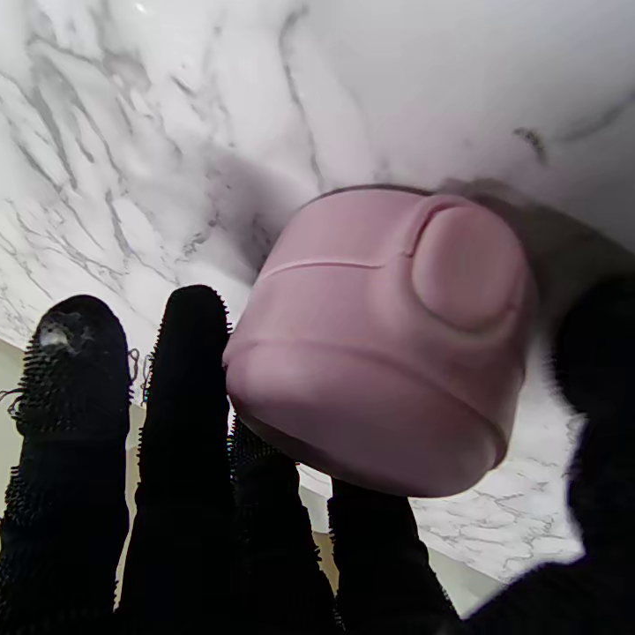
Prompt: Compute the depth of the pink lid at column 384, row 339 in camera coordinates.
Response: Estimated at 7.9 centimeters.

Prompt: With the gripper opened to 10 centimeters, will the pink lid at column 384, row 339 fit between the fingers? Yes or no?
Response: Yes.

